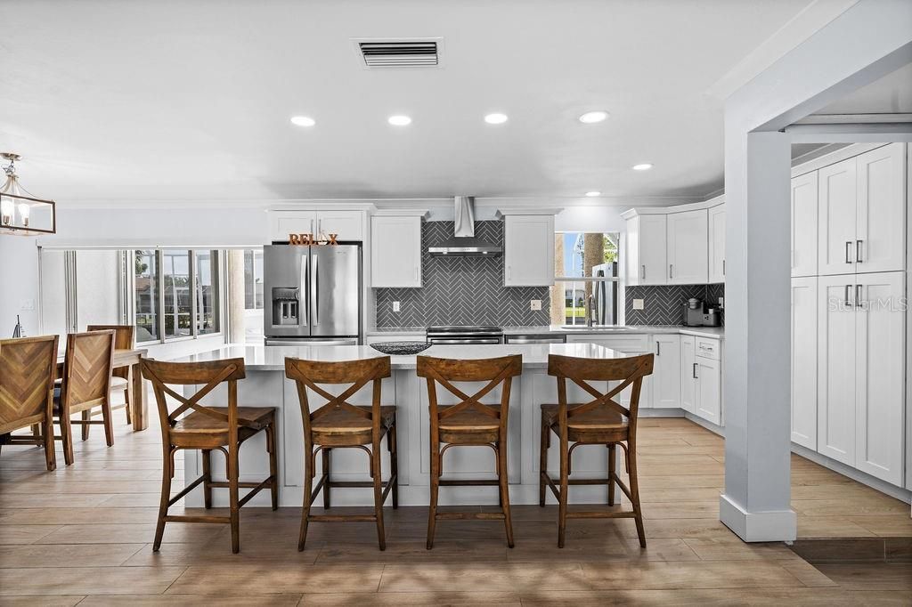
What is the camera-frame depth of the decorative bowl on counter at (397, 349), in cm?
317.8
